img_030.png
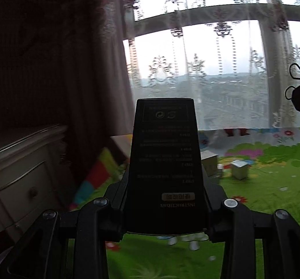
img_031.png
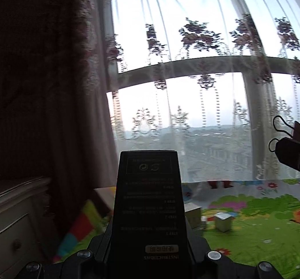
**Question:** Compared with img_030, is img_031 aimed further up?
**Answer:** yes

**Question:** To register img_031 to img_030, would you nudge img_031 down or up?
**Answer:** up

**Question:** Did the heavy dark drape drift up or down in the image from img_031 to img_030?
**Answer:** up

